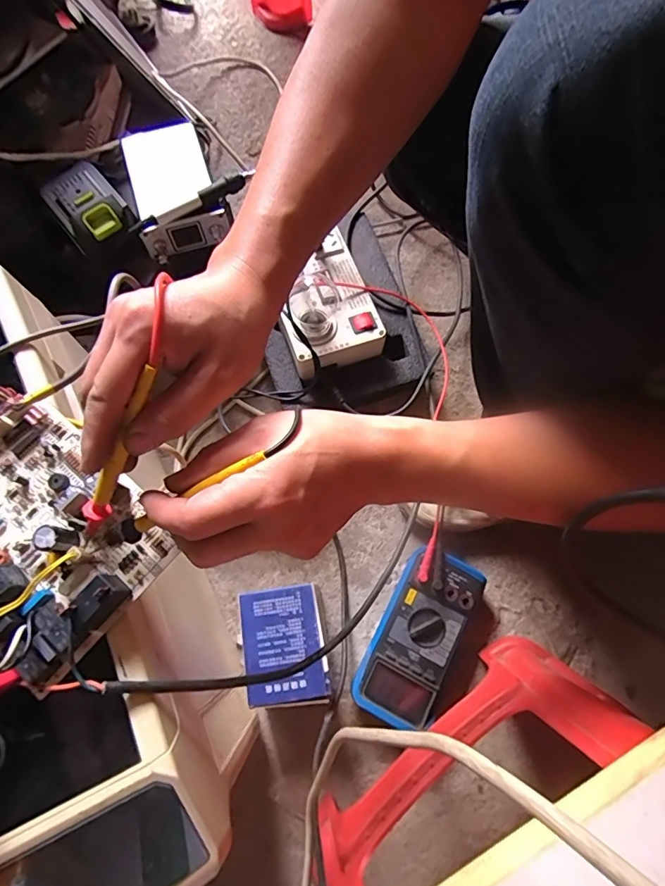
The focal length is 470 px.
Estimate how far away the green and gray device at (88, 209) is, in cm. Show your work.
Endpoints: (62, 172), (118, 249)
Actual size ≈ 11.6 cm
Apparent size = √((118 − 62)² + (249 − 172)²) = 95 px
Depth = focal length × actual size ÷ apparent size = 470 × 11.6 ÷ 95 = 57.4 cm
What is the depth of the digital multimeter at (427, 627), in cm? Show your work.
Endpoints: (452, 555), (381, 722)
Actual size ≈ 21.4 cm
Apparent size = √((452 − 381)² + (722 − 555)²) = 181 px
Depth = focal length × actual size ÷ apparent size = 470 × 21.4 ÷ 181 = 55.6 cm
